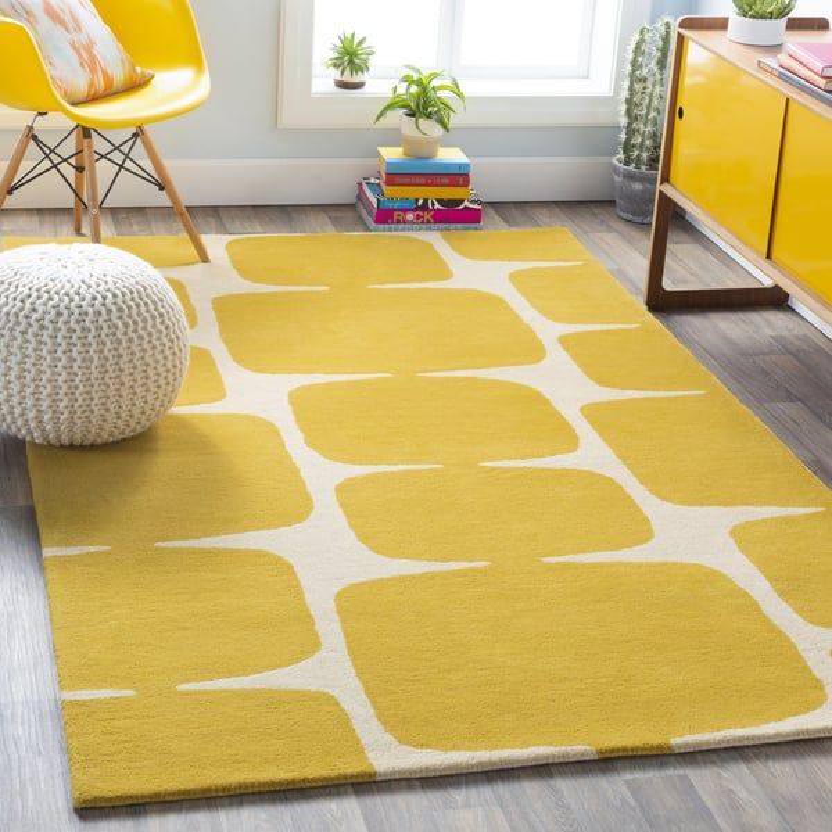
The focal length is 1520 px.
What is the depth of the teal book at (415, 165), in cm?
440.2
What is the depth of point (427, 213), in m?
4.395
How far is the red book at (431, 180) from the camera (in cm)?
439.5
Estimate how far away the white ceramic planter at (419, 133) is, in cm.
441.4
